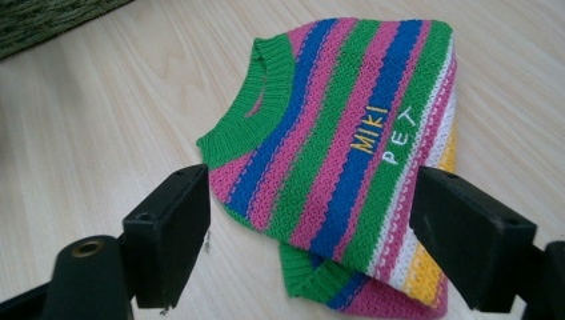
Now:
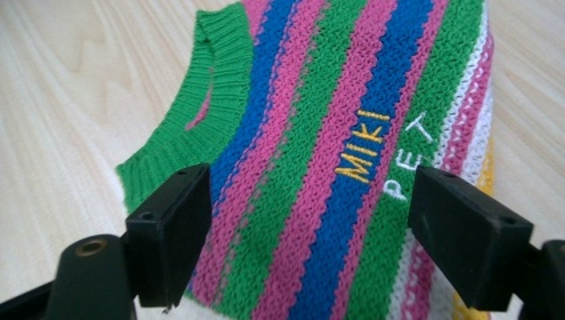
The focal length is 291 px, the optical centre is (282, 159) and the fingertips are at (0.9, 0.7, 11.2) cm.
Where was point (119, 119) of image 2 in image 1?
[195, 110]
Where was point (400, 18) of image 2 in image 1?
[395, 46]
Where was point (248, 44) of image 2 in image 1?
[291, 61]
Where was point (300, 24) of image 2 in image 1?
[328, 49]
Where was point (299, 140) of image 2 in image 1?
[325, 125]
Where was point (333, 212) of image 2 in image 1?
[348, 172]
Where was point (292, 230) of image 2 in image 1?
[319, 182]
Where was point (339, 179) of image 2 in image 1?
[352, 151]
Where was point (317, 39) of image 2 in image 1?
[340, 59]
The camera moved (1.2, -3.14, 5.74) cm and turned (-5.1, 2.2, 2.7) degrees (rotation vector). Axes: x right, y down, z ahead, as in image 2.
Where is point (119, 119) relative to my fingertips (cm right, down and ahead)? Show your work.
In image 1: (195, 110)
Lens distortion: small
With the camera's turn undone = (195, 110) rotated by (5.1, -2.2, -2.7) degrees = (178, 87)
Parallax in x = 178 - 119 = 59 px
Pixels from centre = 178 - 282 = -104 px
Depth = (focal length * move right - pixels from centre * move ahead) / parallax = (291 * 1.2 - (-104) * 5.74) / 59 = (349.2 - (-596.96)) / 59 = 946.16 / 59 = 16.0 cm
Right of the camera = (x - centre x) * depth / focal length = (119 - 282) * 16.0 / 291 = -9.0 cm
Down from the camera = (y - centre y) * depth / focal length = (119 - 159) * 16.0 / 291 = -2.2 cm
Offset = (right, down, depth) - fingertips = (-9.0, -2.2, 16.0) - (0.9, 0.7, 11.2) = (-9.9, -2.9, 4.8) cm
If I closed now, would that point be between the fingertips? no
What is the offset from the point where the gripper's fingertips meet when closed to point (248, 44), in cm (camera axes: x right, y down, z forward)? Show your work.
In image 1: (291, 61)
Lens distortion: small
With the camera's turn undone = (291, 61) rotated by (5.1, -2.2, -2.7) degrees = (275, 31)
Parallax in x = 275 - 248 = 27 px
Pixels from centre = 275 - 282 = -7 px
Depth = (focal length * move right - pixels from centre * move ahead) / parallax = (291 * 1.2 - (-7) * 5.74) / 27 = (349.2 - (-40.18)) / 27 = 389.38 / 27 = 14.4 cm
Right of the camera = (x - centre x) * depth / focal length = (248 - 282) * 14.4 / 291 = -1.7 cm
Down from the camera = (y - centre y) * depth / focal length = (44 - 159) * 14.4 / 291 = -5.7 cm
Offset = (right, down, depth) - fingertips = (-1.7, -5.7, 14.4) - (0.9, 0.7, 11.2) = (-2.6, -6.4, 3.2) cm
If I closed now, would that point be between the fingertips? no
